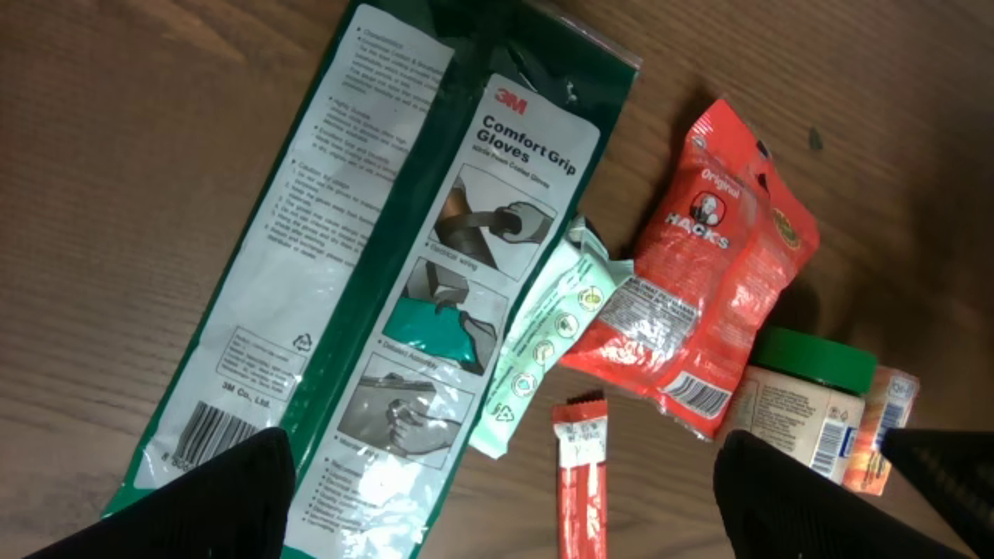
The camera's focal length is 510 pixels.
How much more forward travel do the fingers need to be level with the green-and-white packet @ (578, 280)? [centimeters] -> ~15.8 centimeters
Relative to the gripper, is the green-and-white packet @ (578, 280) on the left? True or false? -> false
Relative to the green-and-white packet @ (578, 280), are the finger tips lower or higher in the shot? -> lower
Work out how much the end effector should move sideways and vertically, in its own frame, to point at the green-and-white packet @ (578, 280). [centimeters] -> right by 4.0 centimeters; down by 4.0 centimeters
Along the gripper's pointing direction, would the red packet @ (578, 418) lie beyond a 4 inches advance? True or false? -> true
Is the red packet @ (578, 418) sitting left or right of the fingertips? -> right
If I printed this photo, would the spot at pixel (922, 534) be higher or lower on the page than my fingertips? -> lower
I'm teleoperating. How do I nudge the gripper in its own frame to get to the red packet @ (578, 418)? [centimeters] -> right by 4.4 centimeters; down by 12.3 centimeters; forward by 15.0 centimeters
